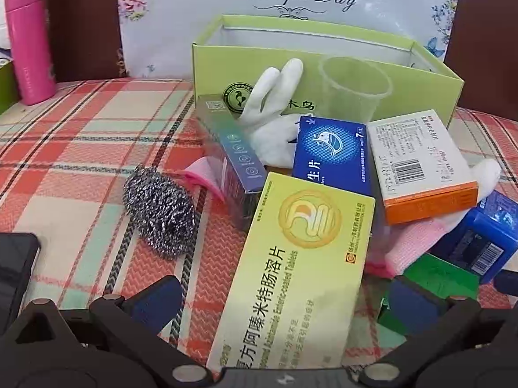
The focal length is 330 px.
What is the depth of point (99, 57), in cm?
40.9
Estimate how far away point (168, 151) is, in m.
0.295
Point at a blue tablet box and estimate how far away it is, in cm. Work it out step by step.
Position in the image: (331, 156)
Opposite edges: (296, 149), (367, 160)
Size in pixels = sqrt((367 - 296)^2 + (160 - 149)^2) = 72 px
Physical size ≈ 5.4 cm
Depth = focal length * physical size / size in pixels = 330 * 5.4 / 72 = 24.8 cm
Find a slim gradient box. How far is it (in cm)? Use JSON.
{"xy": [236, 166], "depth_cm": 22.2}
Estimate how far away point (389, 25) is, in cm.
39.3
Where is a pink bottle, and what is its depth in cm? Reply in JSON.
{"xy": [41, 74], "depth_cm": 35.6}
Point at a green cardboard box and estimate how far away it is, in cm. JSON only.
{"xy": [234, 51], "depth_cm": 27.4}
